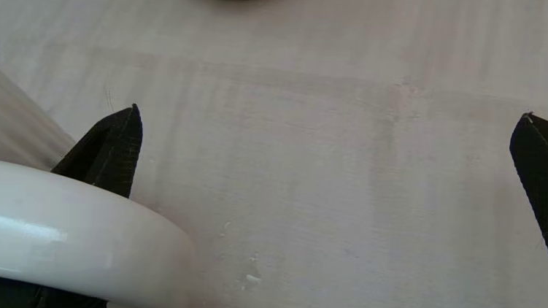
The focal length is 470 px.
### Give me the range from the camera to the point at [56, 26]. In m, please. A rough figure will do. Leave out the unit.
0.19

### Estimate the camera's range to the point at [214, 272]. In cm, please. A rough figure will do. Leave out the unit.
14

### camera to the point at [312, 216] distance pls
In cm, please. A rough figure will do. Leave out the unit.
15

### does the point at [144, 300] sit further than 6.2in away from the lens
no

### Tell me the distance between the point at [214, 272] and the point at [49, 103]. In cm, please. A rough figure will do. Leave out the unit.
9

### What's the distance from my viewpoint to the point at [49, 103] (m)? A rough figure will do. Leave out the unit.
0.18

